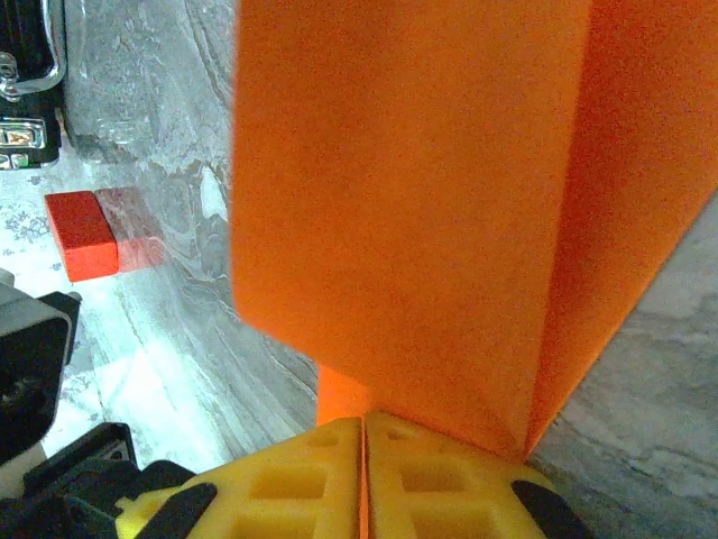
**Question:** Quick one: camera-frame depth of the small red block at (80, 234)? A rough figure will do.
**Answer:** 28 centimeters.

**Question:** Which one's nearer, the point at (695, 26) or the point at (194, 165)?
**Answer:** The point at (695, 26).

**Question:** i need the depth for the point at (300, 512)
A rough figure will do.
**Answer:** 6 centimeters.

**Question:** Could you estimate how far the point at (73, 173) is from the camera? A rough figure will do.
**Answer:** 37 centimeters.

